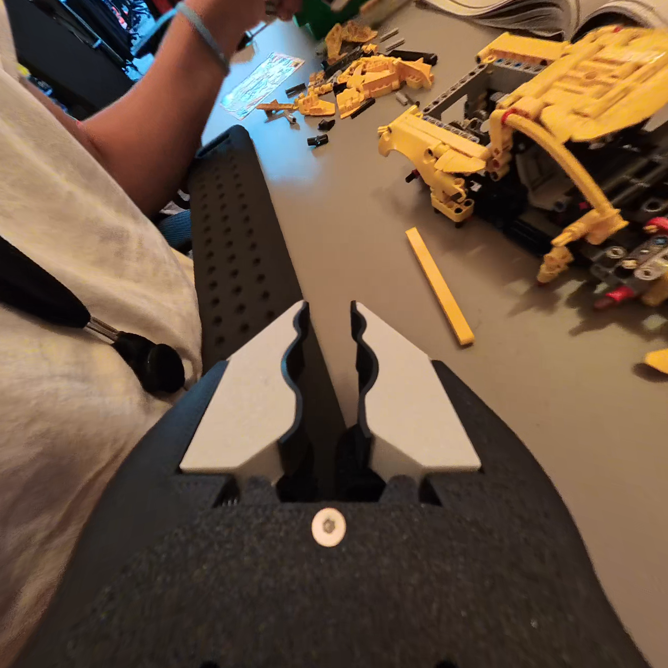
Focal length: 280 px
Operator: What is the distance between the partly built yellow car near (541, 126) and the black perforated panel near (234, 234), measured point to point? No need to be exact.
Robot: Roughly 10 inches
Operator: What distance separates point (525, 180) from the camera? No need to be exact.
Robot: Roughly 7 inches
Operator: What's the depth to the partly built yellow car near (541, 126)? No need to be exact.
Robot: Roughly 6 inches
